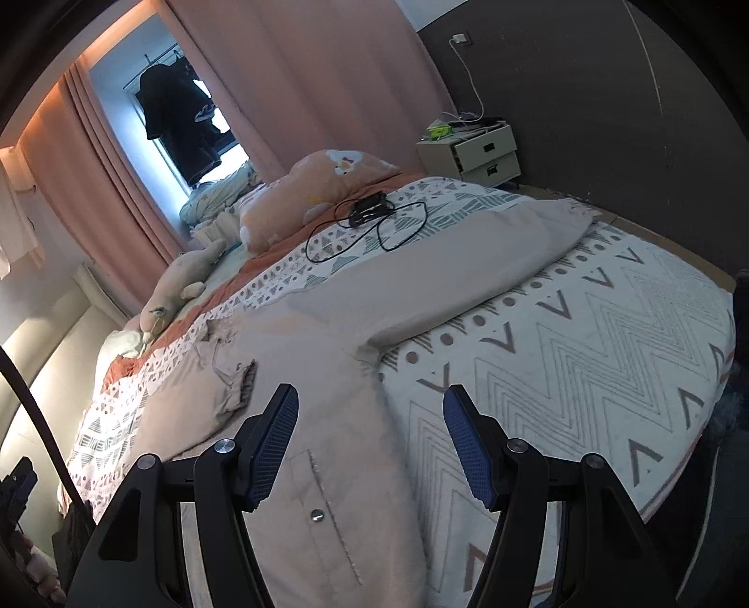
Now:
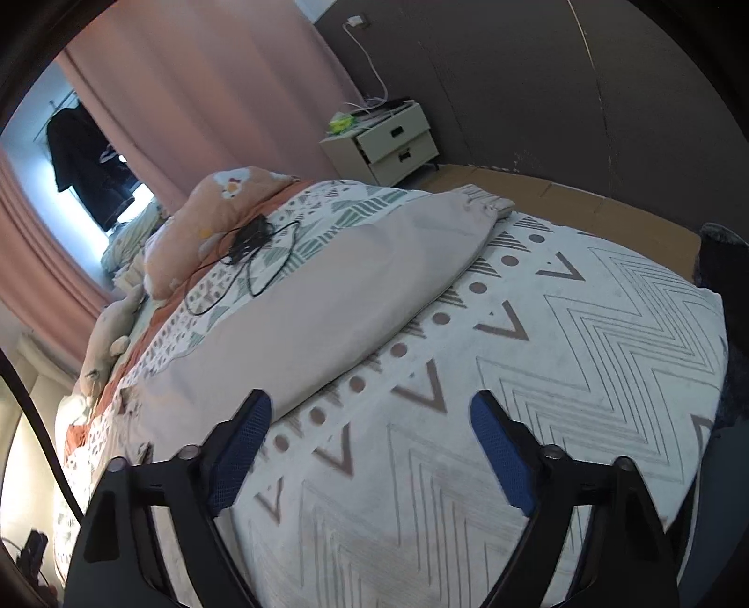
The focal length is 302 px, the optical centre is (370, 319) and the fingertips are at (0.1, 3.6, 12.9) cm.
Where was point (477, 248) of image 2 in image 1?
[580, 236]
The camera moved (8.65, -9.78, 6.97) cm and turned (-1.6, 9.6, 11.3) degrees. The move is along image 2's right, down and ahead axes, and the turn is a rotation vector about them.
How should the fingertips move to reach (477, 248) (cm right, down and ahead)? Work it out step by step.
In image 1: (580, 236)
Lens distortion: too large to triangulate
Estimated depth ≈ 29.9 cm
Right of the camera ≈ 11.3 cm
Down from the camera ≈ -7.5 cm
Offset = (right, down, depth) - fingertips = (11.3, -7.5, 29.9) - (0.1, 3.6, 12.9) = (11.2, -11.1, 17.0) cm
Between the fingers? no
